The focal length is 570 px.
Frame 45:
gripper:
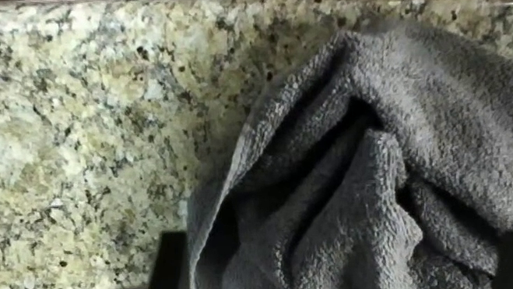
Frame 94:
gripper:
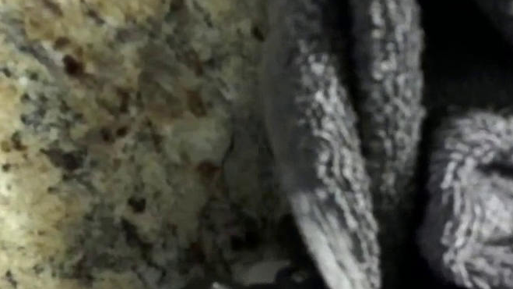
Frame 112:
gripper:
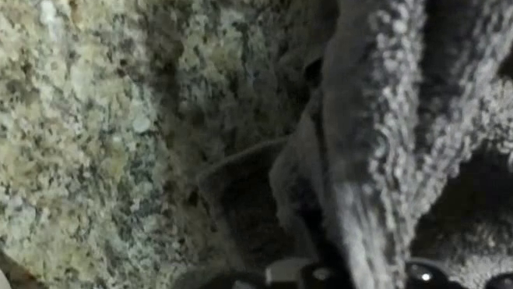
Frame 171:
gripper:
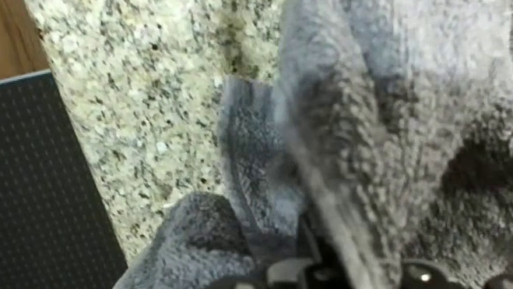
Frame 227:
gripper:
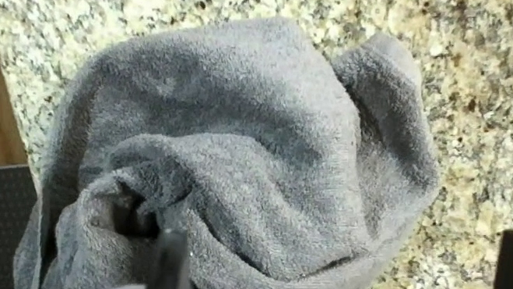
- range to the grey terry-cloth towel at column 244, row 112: 427 millimetres
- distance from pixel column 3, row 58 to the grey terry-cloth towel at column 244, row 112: 240 millimetres
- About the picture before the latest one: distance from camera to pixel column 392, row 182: 131 millimetres
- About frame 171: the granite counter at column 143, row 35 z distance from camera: 437 millimetres
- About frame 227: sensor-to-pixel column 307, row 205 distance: 371 millimetres
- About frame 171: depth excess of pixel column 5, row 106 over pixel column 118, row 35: 896 millimetres
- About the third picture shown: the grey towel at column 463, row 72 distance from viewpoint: 133 millimetres
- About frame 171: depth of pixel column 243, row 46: 448 millimetres
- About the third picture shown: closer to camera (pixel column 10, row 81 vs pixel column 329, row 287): Pixel column 329, row 287
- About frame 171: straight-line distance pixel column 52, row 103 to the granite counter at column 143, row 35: 983 millimetres
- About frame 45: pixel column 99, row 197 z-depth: 391 millimetres
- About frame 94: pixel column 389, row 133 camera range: 126 millimetres
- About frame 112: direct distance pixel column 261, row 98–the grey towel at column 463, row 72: 196 millimetres
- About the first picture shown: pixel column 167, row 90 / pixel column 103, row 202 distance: 92 millimetres
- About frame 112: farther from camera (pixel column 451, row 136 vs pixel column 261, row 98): Pixel column 261, row 98
